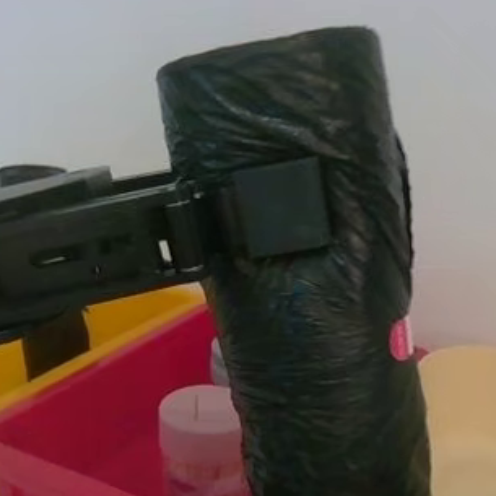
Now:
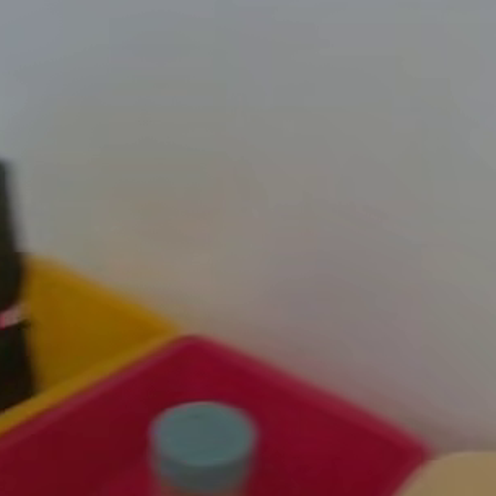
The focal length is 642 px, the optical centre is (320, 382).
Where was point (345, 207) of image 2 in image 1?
hidden
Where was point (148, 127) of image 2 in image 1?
hidden
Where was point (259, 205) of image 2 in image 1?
hidden
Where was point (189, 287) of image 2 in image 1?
hidden
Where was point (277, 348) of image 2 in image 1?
hidden
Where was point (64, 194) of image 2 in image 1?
hidden
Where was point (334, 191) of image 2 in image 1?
hidden
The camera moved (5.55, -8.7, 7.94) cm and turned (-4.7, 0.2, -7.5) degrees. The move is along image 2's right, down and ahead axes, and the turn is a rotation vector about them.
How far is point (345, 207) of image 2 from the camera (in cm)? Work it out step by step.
Same point in image 1: hidden, so can't triangulate
Depth by eye ≈ 42.6 cm
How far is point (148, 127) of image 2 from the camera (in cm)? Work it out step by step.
Same point in image 1: hidden, so can't triangulate
Depth by eye ≈ 47.3 cm
